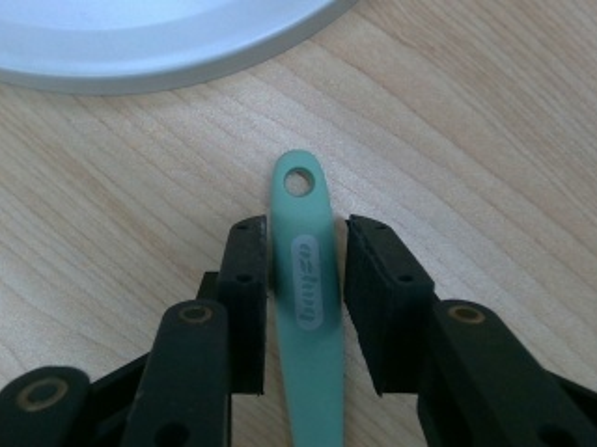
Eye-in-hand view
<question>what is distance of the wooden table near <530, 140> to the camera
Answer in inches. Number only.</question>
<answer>4.7</answer>
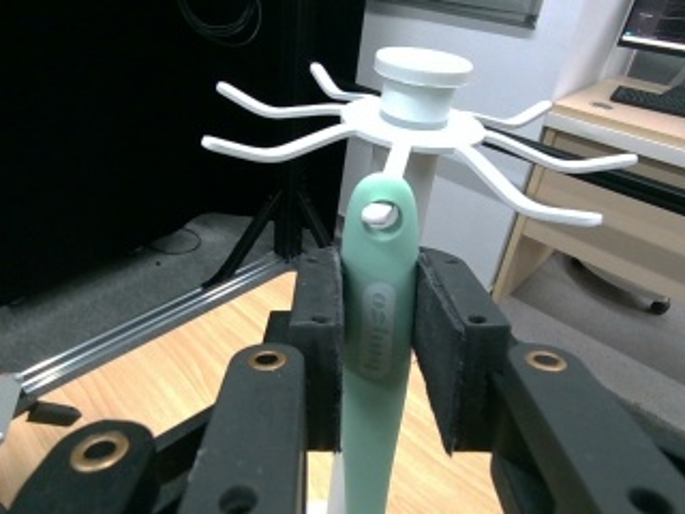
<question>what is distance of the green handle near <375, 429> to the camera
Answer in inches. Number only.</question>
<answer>5.2</answer>
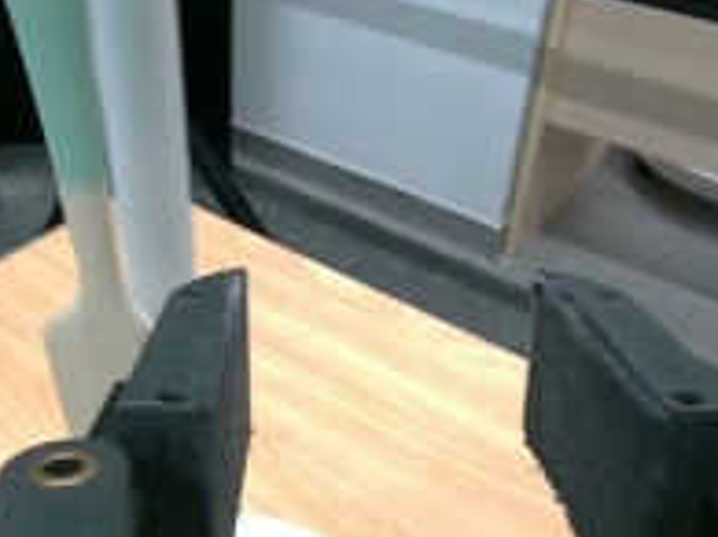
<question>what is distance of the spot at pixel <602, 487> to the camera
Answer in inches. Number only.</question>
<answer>3.3</answer>
